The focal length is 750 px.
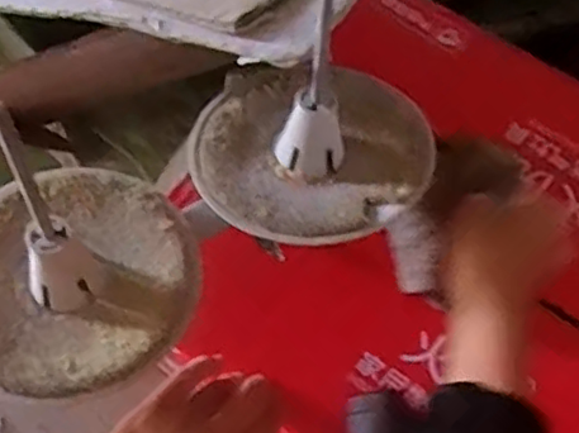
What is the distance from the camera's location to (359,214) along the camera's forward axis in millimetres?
359

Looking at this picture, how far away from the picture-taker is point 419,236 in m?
0.444

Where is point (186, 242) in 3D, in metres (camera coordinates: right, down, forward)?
(-0.049, 0.012, 0.355)

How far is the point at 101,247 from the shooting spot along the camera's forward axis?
14.22 inches

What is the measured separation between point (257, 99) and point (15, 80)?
8.37 inches

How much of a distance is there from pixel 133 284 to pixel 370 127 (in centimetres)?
14.8

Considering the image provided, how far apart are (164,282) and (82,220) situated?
0.056 meters

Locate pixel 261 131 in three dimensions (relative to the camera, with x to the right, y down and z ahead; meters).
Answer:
(-0.015, -0.045, 0.398)

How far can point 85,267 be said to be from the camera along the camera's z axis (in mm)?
341

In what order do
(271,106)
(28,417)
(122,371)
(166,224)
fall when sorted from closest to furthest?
1. (122,371)
2. (166,224)
3. (271,106)
4. (28,417)

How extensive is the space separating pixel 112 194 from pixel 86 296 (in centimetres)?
5.5

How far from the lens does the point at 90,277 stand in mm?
341

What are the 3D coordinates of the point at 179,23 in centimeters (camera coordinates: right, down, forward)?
(-5.3, -9.2, 36.6)

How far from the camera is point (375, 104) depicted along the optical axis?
40.9cm

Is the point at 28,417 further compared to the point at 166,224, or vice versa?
the point at 28,417

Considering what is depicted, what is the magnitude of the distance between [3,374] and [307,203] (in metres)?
0.157

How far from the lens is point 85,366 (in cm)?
31.9

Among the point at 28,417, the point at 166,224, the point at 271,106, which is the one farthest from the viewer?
the point at 28,417

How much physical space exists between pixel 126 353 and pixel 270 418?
0.305ft

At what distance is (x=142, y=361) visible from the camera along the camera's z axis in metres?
0.322

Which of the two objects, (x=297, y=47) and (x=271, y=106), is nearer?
(x=297, y=47)

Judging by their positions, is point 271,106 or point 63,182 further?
point 271,106

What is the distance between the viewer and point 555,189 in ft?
1.621
